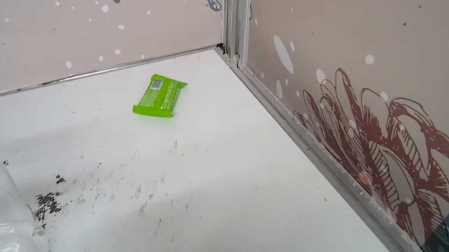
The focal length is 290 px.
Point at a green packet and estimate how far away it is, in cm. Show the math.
Position in the image: (158, 101)
Edges: (145, 91), (175, 104)
Apparent size = √((175 − 145)² + (104 − 91)²) = 33 px
Physical size ≈ 4.8 cm
Depth = focal length × physical size ÷ apparent size = 290 × 4.8 ÷ 33 = 42.2 cm
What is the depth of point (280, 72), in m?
0.470
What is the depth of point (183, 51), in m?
0.551
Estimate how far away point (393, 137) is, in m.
0.300
